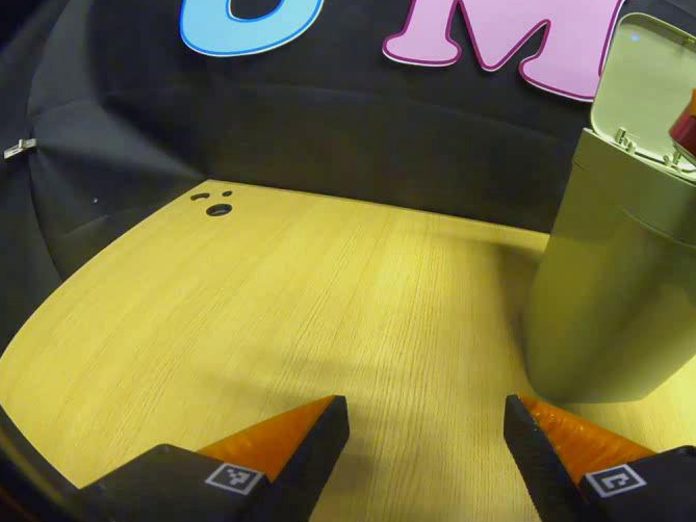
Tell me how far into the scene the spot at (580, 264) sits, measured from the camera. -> It's about 25.4 centimeters away.
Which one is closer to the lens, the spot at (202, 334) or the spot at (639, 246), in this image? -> The spot at (639, 246) is nearer.
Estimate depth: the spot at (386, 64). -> About 43.9 centimeters.
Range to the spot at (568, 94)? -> It's about 36.4 centimeters away.
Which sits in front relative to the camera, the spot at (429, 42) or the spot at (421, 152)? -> The spot at (429, 42), by the look of it.
